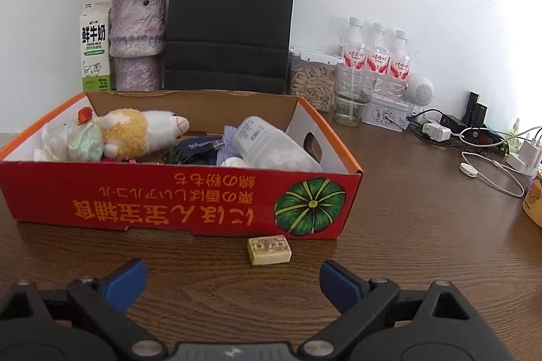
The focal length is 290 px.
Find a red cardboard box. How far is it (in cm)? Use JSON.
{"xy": [139, 203], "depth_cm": 22.2}
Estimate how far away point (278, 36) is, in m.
0.504
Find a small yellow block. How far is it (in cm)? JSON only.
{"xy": [269, 251], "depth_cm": 22.3}
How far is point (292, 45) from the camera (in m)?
0.611
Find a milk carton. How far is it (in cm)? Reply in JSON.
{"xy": [95, 48], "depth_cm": 55.6}
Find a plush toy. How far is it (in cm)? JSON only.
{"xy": [139, 136], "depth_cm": 29.8}
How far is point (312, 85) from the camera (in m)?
0.560
